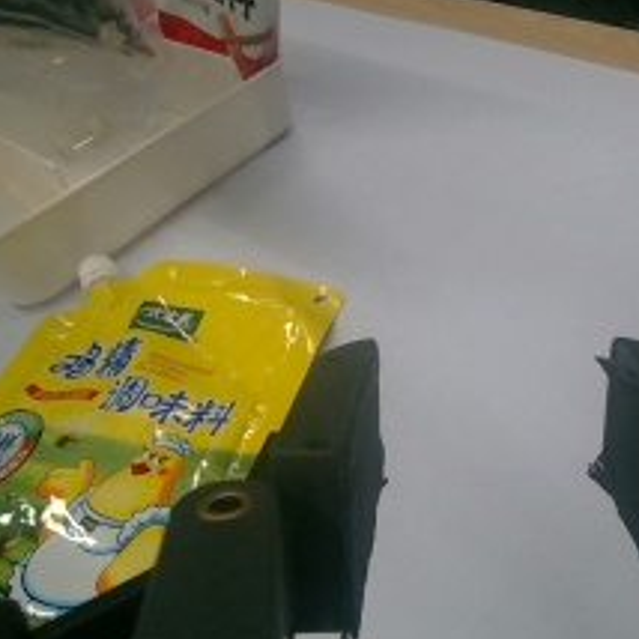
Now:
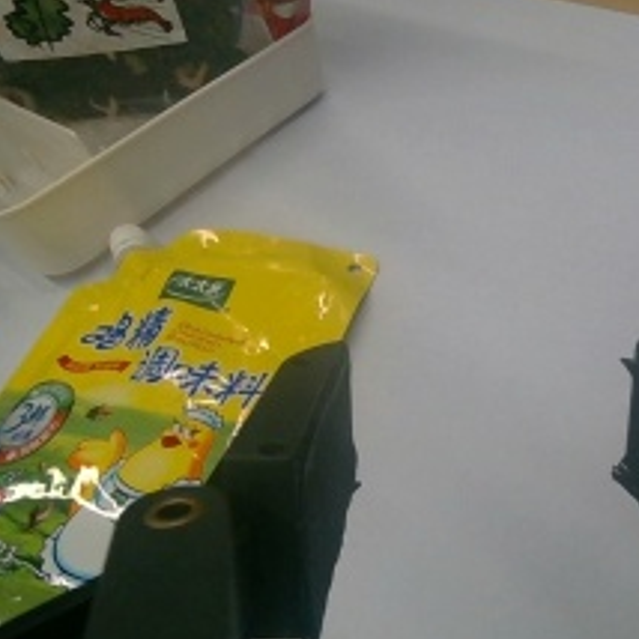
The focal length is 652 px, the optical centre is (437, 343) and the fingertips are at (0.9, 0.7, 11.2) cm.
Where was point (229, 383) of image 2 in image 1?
[198, 411]
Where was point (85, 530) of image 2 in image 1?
[56, 555]
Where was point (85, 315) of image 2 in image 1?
[53, 344]
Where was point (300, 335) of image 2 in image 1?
[267, 365]
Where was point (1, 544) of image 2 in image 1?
out of view
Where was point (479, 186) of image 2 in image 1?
[439, 221]
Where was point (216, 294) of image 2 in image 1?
[186, 324]
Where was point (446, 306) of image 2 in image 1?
[408, 336]
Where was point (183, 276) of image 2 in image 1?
[153, 306]
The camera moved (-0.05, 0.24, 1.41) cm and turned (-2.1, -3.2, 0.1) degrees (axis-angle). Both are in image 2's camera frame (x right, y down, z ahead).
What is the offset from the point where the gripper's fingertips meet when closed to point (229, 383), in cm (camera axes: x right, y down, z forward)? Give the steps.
Same point in image 1: (198, 411)
Lens distortion: small, but the point shifts too little to triangulate reliably
Depth: about 26.9 cm
Right of the camera = (x - centre x) * depth / focal length = (229 - 437) * 26.9 / 652 = -8.6 cm
Down from the camera = (y - centre y) * depth / focal length = (383 - 343) * 26.9 / 652 = 1.7 cm
Offset = (right, down, depth) - fingertips = (-8.6, 1.7, 26.9) - (0.9, 0.7, 11.2) = (-9.5, 1.0, 15.7) cm
Between the fingers? no
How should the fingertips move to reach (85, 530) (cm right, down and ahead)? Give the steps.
Same point in image 1: (56, 555)
Lens distortion: small, but the point shifts too little to triangulate reliably
Depth: about 22.8 cm
Right of the camera: about -12.5 cm
Down from the camera: about 6.6 cm
Offset = (right, down, depth) - fingertips = (-12.5, 6.6, 22.8) - (0.9, 0.7, 11.2) = (-13.4, 5.9, 11.6) cm
Between the fingers? no
